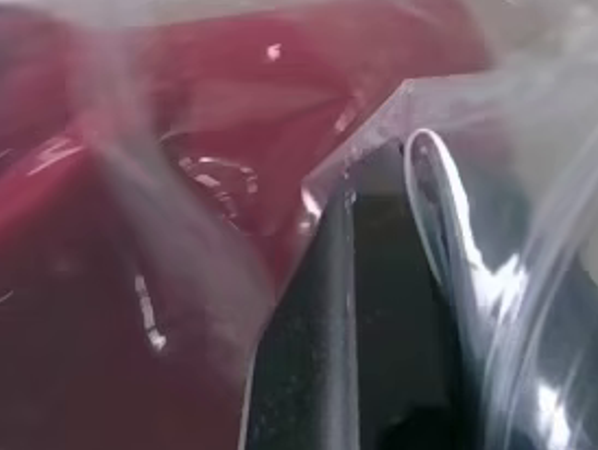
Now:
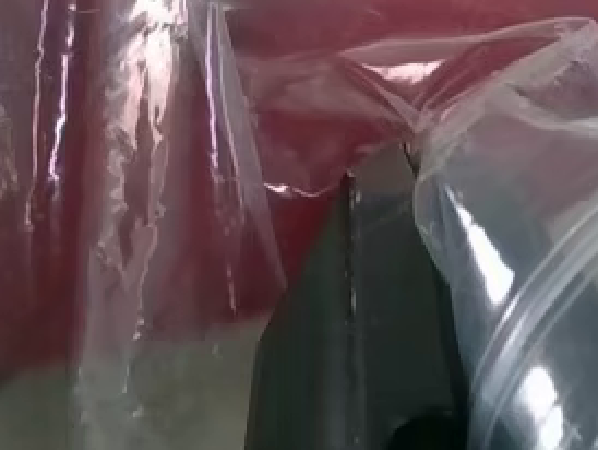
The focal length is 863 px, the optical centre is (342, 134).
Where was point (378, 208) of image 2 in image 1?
on the gripper
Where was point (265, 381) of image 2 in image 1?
on the gripper
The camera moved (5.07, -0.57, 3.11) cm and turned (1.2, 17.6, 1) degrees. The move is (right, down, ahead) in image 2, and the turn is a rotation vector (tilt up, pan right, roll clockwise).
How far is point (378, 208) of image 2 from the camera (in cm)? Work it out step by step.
In image 1: it moves with the camera, so can't triangulate
Depth by eye ≈ 7.3 cm
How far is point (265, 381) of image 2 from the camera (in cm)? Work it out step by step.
In image 1: it moves with the camera, so can't triangulate
Depth by eye ≈ 6.5 cm
